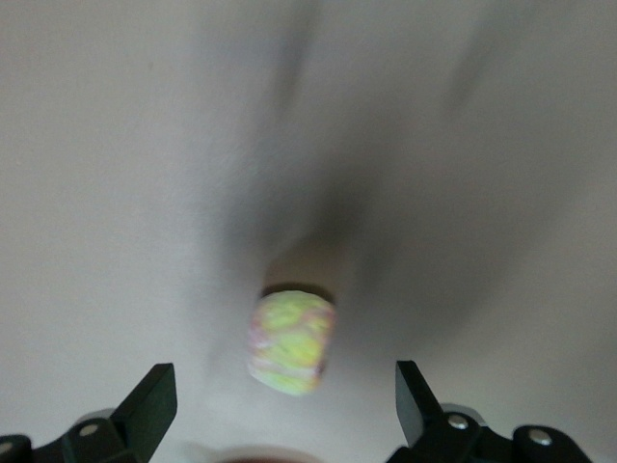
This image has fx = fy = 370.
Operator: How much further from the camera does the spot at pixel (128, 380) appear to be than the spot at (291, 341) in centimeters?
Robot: 10.3
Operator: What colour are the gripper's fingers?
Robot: black
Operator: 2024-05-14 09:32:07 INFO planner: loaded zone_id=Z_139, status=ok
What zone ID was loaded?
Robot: Z_139
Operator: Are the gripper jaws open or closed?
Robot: open
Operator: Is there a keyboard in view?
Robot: no
